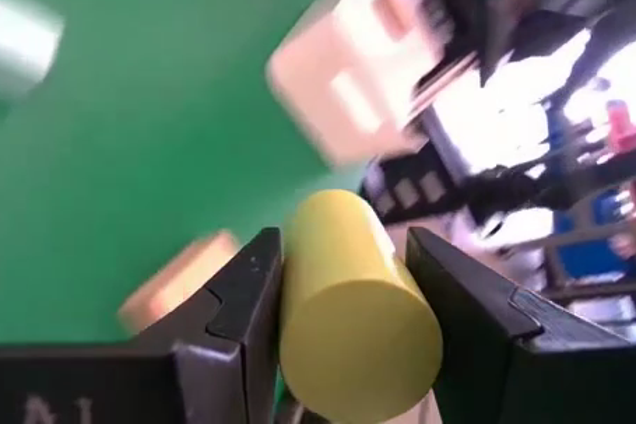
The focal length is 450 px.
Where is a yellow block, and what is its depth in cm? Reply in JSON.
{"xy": [354, 305], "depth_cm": 8.0}
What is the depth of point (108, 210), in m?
0.238
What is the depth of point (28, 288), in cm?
19.7
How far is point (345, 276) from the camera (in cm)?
8.1
